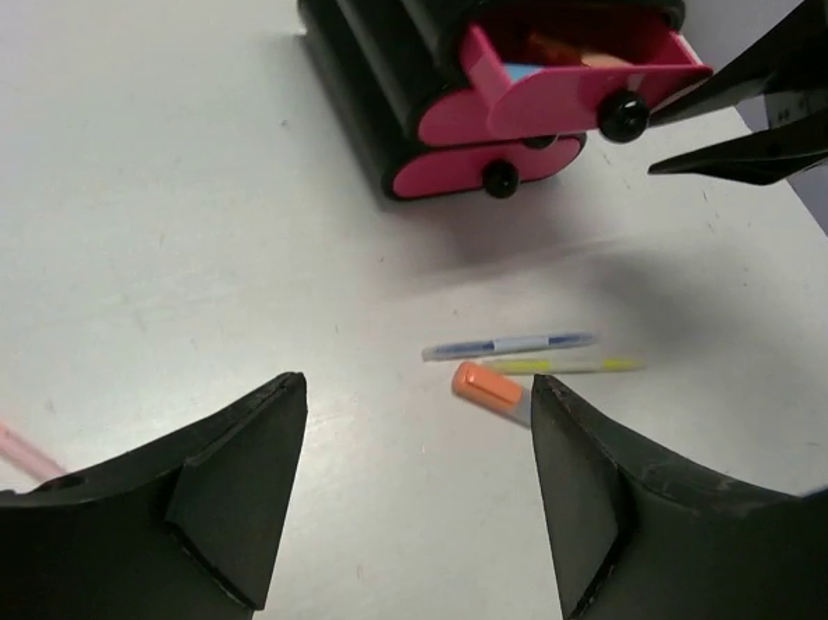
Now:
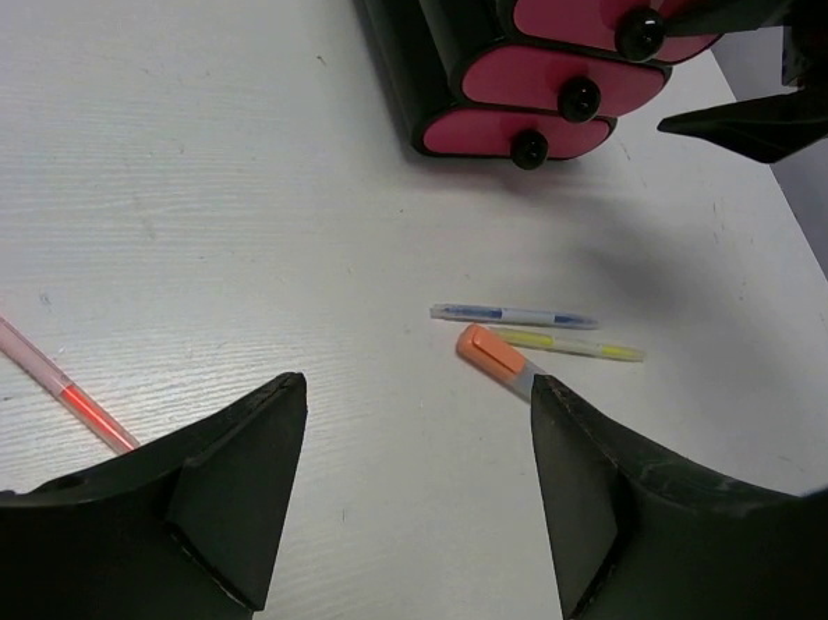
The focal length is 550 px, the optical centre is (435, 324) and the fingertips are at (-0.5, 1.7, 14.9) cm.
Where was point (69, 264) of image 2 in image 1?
[68, 368]
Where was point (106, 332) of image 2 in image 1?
[109, 427]
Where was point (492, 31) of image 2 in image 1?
[438, 80]
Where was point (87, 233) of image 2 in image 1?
[81, 336]
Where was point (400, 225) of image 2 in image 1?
[382, 274]
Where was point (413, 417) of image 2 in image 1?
[415, 463]
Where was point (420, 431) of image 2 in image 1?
[424, 476]
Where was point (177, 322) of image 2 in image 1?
[175, 408]
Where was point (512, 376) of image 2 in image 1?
[510, 407]
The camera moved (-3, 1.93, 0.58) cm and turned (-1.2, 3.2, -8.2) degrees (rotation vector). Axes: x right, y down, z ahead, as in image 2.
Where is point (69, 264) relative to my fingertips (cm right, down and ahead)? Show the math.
In image 1: (68, 368)
Lens distortion: small
Without the rotation = (68, 368) rotated by (1.2, -3.2, 8.2) degrees = (20, 301)
Shift in x = 20 − 69 = -49 px
Pixels from centre = 20 − 435 = -415 px
Depth = (focal length × move right − pixels from centre × move ahead) / shift = (550 × (-3) − (-415) × 0.58) / (-49) = (-1650 − (-240.7)) / (-49) = -1409.3 / (-49) = 28.8 cm
Right of the camera ≈ -19.5 cm
Down from the camera ≈ -3.2 cm
From the fingertips = (right, down, depth) − fingertips = (-19.5, -3.2, 28.8) − (-0.5, 1.7, 14.9) = (-19.0, -4.9, 13.9) cm
If I closed now, would that point be between the fingertips? no
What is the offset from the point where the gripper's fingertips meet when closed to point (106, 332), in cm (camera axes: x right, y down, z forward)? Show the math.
In image 1: (109, 427)
Lens distortion: small
Without the rotation = (109, 427) rotated by (1.2, -3.2, 8.2) degrees = (56, 367)
Shift in x = 56 − 106 = -50 px
Pixels from centre = 56 − 435 = -379 px
Depth = (focal length × move right − pixels from centre × move ahead) / shift = (550 × (-3) − (-379) × 0.58) / (-50) = (-1650 − (-219.82)) / (-50) = -1430.18 / (-50) = 28.6 cm
Right of the camera ≈ -17.3 cm
Down from the camera ≈ 0.4 cm
From the fingertips = (right, down, depth) − fingertips = (-17.3, 0.4, 28.6) − (-0.5, 1.7, 14.9) = (-16.8, -1.3, 13.7) cm
If I closed now, would that point be between the fingertips? no
